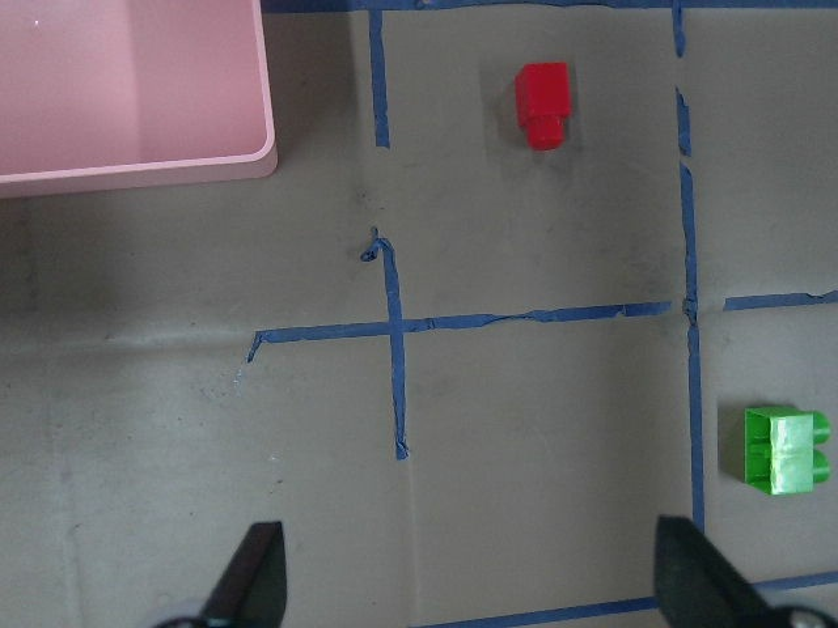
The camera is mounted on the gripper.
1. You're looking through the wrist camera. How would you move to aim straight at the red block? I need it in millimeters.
73 right, 174 up
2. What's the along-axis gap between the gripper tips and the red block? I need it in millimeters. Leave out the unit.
294
